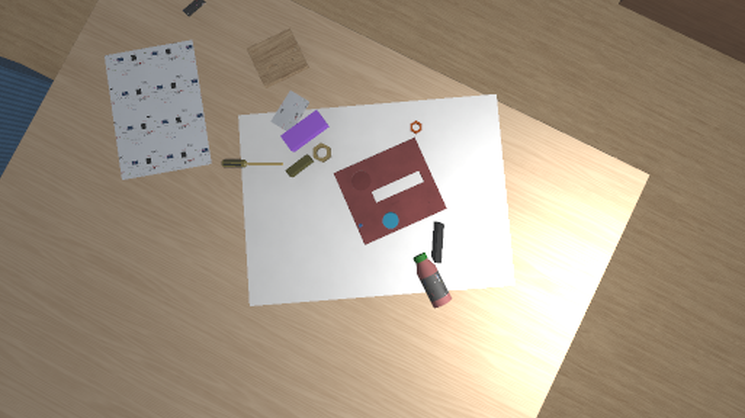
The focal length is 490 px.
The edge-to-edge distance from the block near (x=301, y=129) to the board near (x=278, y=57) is 4 inches.
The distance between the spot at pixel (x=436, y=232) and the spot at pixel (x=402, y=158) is 7 inches.
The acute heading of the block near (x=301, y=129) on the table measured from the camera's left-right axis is 36°.
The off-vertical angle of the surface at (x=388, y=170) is 90°.
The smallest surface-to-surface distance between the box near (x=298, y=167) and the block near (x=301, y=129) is 1 inch.
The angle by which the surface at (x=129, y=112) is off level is 0°.
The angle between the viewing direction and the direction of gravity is 3°.
